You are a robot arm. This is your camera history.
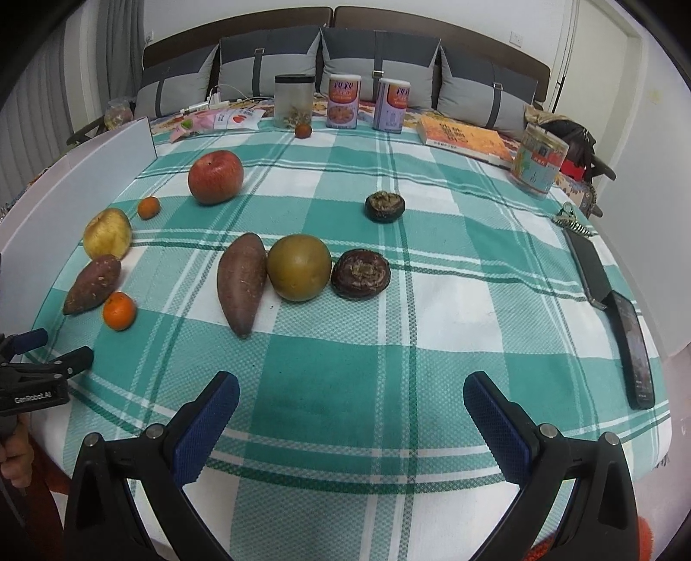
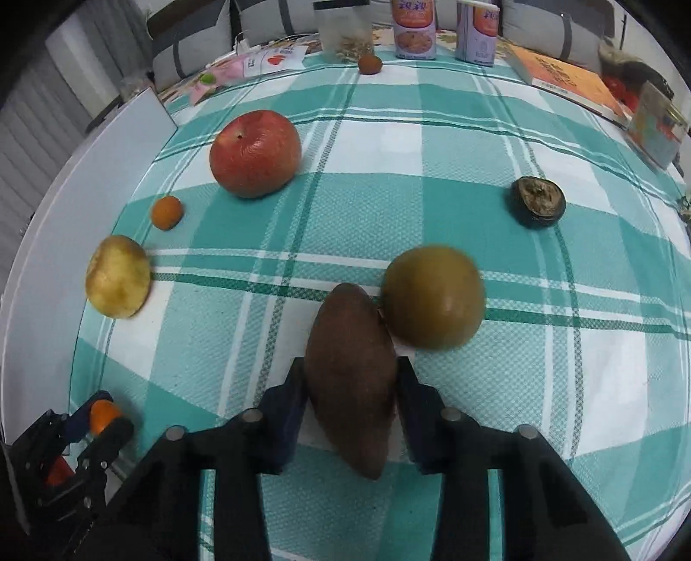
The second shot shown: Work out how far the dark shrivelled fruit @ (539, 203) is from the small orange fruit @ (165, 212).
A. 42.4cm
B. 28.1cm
B
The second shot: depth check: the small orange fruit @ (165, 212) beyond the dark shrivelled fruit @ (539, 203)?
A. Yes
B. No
A
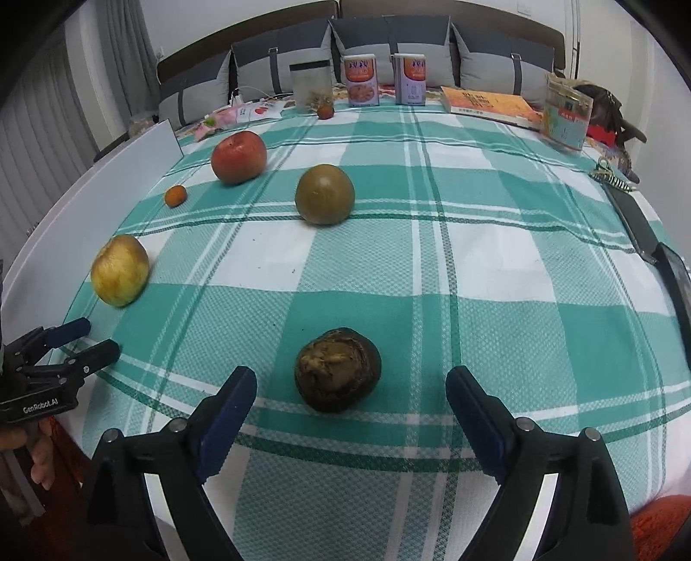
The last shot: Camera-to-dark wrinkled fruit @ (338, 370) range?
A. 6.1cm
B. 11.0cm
B
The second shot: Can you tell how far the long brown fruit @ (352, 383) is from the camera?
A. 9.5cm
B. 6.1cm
A
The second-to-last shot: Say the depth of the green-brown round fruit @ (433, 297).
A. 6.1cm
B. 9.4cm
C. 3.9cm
B
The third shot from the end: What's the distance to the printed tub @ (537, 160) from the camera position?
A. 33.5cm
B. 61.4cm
A
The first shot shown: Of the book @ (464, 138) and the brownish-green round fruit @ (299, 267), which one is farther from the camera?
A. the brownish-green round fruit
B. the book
B
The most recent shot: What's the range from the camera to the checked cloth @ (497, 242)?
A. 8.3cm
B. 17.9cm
B
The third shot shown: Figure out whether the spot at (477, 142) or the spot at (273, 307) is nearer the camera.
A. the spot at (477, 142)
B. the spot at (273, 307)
B
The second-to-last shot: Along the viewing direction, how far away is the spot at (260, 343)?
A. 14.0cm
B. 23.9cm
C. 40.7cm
A
